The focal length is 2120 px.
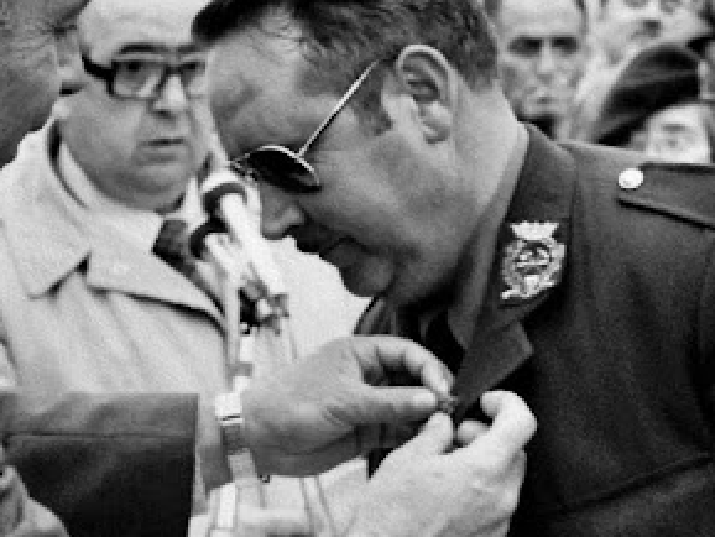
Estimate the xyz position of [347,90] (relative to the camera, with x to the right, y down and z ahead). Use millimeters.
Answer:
(-13, -235, 2793)

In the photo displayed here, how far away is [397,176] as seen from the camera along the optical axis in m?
2.79

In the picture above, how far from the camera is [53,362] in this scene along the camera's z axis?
3.92 meters

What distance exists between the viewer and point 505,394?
2586 mm

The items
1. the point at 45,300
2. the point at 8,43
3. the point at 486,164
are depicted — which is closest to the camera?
the point at 8,43

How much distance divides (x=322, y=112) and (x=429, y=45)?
17cm

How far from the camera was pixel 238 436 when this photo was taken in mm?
2980

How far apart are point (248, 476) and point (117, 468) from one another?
0.19m

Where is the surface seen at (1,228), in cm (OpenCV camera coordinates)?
(-69, -8, 409)

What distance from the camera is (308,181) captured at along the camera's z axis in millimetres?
2800

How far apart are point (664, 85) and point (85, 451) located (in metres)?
2.54

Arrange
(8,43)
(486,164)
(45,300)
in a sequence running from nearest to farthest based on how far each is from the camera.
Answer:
(8,43)
(486,164)
(45,300)

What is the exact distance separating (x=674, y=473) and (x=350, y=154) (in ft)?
1.98

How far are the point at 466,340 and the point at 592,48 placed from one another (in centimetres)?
422

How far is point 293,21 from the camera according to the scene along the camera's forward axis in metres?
2.82

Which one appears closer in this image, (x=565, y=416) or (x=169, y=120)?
(x=565, y=416)

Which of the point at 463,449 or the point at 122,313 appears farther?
the point at 122,313

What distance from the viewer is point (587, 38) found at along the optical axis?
251 inches

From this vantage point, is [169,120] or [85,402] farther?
[169,120]

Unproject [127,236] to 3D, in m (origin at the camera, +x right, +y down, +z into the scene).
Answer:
(-0.45, -0.06, 4.12)

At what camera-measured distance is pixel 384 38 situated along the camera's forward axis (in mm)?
2802

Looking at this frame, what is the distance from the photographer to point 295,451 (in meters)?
2.91

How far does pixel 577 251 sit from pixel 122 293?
155 centimetres
